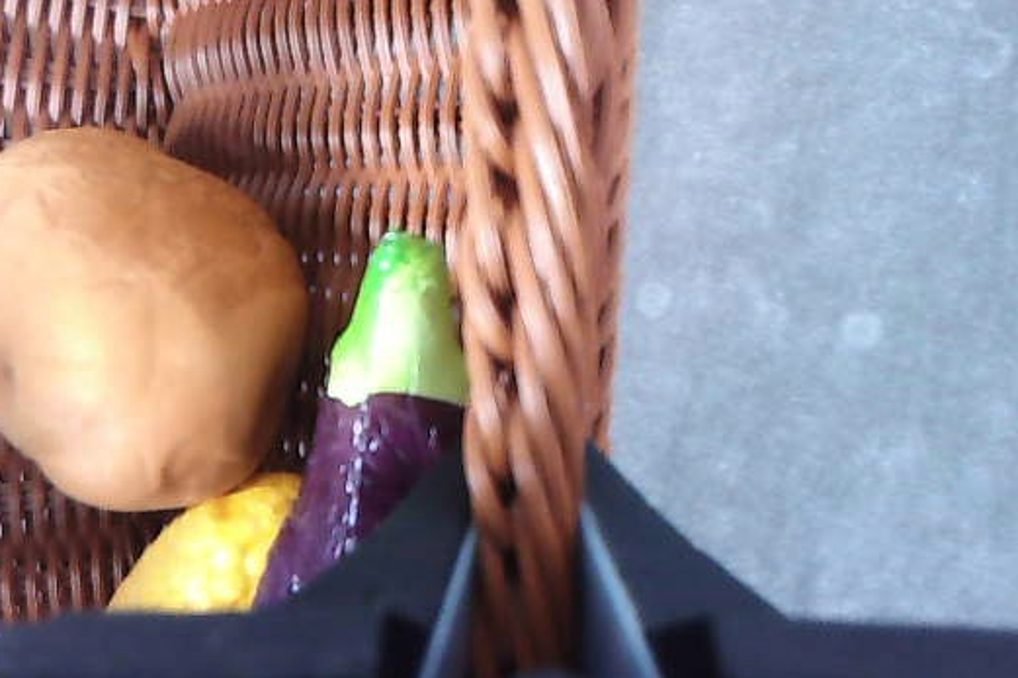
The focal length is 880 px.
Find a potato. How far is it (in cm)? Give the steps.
Pixel: (120, 317)
Endpoints: (41, 471), (193, 167)
Size in pixels = √((193 - 41)² + (471 - 167)²) = 340 px
True size ≈ 6.8 cm
Depth = focal length × true size / size in pixels = 880 × 6.8 / 340 = 17.6 cm
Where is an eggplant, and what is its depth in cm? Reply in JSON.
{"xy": [374, 442], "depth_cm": 14.1}
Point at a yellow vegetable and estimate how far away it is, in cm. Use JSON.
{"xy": [217, 559], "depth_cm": 17.2}
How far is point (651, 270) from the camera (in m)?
0.280
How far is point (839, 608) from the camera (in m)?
0.241
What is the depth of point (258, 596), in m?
0.150
